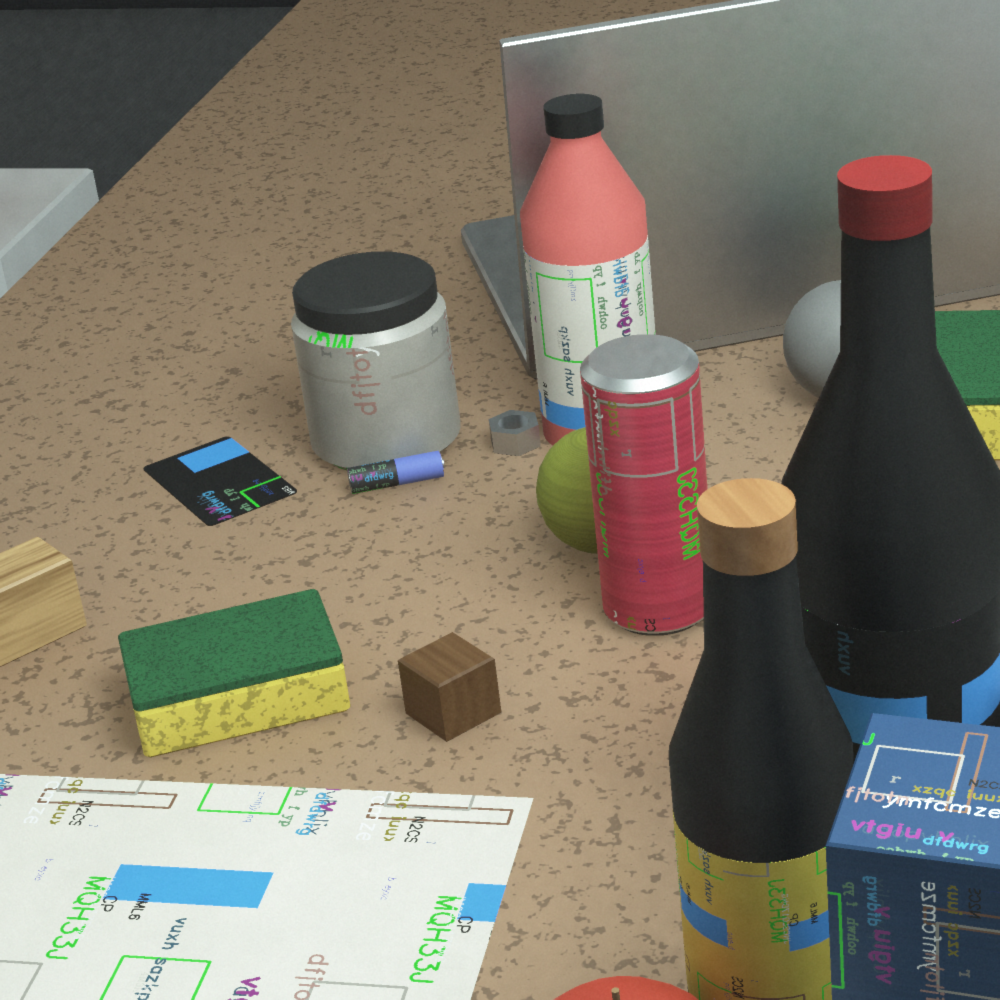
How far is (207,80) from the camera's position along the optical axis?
3.77m

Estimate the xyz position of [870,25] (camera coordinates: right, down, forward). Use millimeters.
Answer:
(198, -253, 1200)

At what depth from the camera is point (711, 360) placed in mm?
1288

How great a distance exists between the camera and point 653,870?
2.954 feet

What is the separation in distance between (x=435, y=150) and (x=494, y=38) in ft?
0.81

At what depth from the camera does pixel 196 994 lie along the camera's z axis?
0.86 meters

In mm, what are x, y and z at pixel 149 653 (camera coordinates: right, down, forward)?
(-159, 70, 1020)

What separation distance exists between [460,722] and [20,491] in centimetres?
36.4

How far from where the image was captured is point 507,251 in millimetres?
1424

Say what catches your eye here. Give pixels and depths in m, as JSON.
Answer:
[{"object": "nut", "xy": [514, 432], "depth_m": 1.208}, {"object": "bottle", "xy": [581, 257], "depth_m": 1.147}]

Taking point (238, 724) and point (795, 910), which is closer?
point (795, 910)

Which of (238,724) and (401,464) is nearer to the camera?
(238,724)

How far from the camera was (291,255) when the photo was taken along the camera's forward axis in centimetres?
148.6

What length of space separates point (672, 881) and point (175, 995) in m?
0.20

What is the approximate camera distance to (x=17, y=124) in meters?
3.67

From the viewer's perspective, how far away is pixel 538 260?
116.1 cm

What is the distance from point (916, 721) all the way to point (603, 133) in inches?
24.31

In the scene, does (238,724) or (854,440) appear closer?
(854,440)
